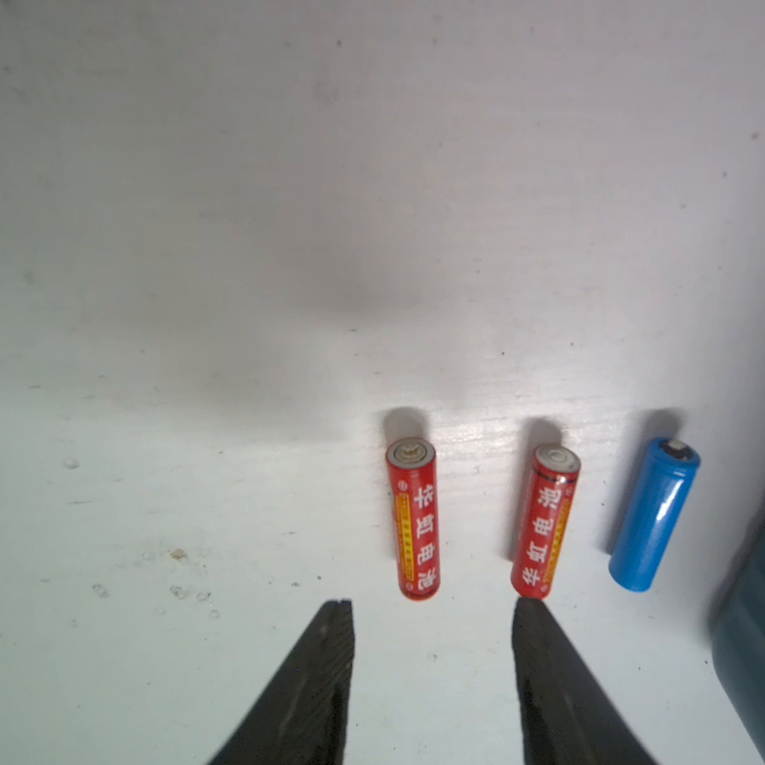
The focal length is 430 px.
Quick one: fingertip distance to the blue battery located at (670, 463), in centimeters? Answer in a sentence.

The gap from the gripper tips to the blue battery located at (670, 463) is around 7.4 cm.

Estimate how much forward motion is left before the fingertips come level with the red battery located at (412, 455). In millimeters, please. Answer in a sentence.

The forward offset of the red battery located at (412, 455) from the gripper's fingertips along the approach axis is 28 mm.

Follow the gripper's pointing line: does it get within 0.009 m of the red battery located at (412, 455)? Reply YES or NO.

NO

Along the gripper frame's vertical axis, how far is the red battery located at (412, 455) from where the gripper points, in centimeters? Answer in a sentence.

In the end effector's frame, the vertical correction needed to align with the red battery located at (412, 455) is 2.1 cm up.

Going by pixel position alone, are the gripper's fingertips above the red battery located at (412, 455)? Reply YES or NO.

NO.

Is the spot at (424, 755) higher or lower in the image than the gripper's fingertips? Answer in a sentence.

The spot at (424, 755) is lower in the image.

